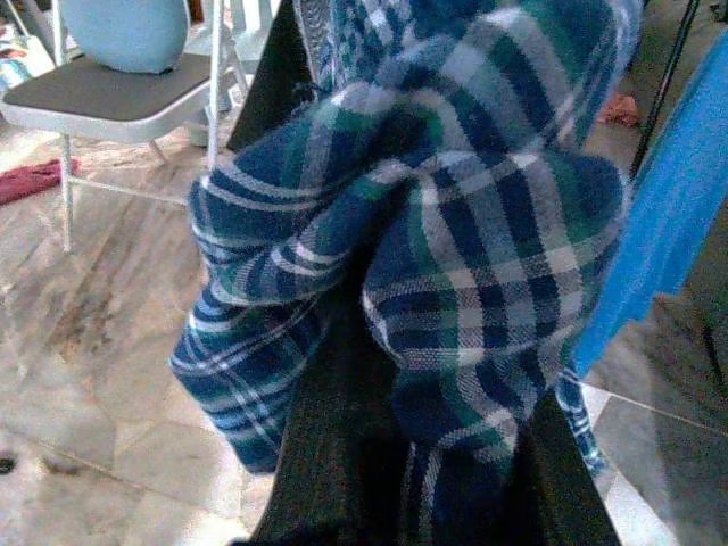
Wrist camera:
The distance from the camera to the spot at (247, 386) is 7.9cm.
Measured from the camera, the spot at (284, 319) is 7.5cm away.
Relative to the camera, the spot at (253, 264) sits at a depth of 6.0cm.
As the crow flies, the spot at (71, 296) to the spot at (284, 319) is 120.5cm.
In the comparison between the spot at (654, 447) and the spot at (407, 81), the closer to the camera is the spot at (407, 81).
The actual distance between the spot at (253, 264) and the spot at (407, 81) is close to 3.0cm.
